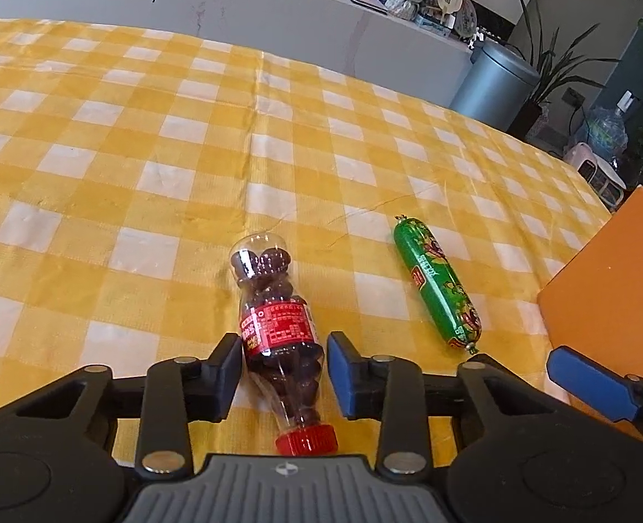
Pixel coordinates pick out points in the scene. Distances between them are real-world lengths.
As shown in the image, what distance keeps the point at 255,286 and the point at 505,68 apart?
1.414 m

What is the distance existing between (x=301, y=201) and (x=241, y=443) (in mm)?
145

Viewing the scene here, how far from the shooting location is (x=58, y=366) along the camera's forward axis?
129mm

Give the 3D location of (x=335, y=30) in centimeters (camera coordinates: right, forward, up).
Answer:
(6.0, 122.7, 77.4)

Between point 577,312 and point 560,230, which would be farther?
point 560,230

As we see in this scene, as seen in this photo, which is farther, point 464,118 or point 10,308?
point 464,118

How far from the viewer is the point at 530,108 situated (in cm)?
156.7

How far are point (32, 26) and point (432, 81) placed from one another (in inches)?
54.96

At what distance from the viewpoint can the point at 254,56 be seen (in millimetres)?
359

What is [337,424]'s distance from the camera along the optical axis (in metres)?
0.159

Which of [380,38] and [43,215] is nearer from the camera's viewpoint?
[43,215]

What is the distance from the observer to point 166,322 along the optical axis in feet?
0.527

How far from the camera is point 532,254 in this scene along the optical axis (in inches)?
12.04

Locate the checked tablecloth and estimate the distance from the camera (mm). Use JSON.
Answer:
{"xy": [63, 141], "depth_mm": 201}

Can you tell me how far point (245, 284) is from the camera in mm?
168

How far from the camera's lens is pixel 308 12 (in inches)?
46.05

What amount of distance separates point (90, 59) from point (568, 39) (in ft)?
6.695

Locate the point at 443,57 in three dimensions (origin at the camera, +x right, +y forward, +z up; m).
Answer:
(0.464, 1.331, 0.740)
